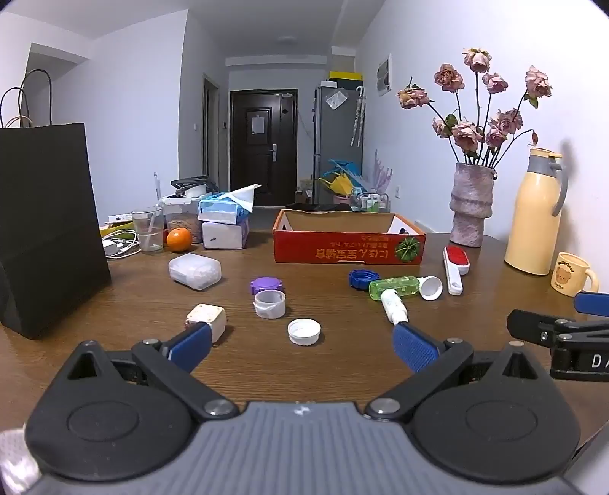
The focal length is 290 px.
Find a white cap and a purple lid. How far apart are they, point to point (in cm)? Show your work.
White cap: at (303, 330), depth ≈ 35.0 cm
Purple lid: at (265, 282), depth ≈ 47.3 cm
Difference in the image plane ≈ 8.0 cm
Depth difference = 47.3 - 35.0 = 12.3 cm
Total distance = √(difference in the image plane² + depth difference²) = √(8.0² + 12.3²) = 14.7 cm
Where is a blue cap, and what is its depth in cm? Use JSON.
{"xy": [360, 279], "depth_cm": 47.5}
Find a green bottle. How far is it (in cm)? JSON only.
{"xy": [407, 286], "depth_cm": 45.4}
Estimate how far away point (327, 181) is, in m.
3.009
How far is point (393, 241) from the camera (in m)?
0.581
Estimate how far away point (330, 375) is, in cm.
29.5
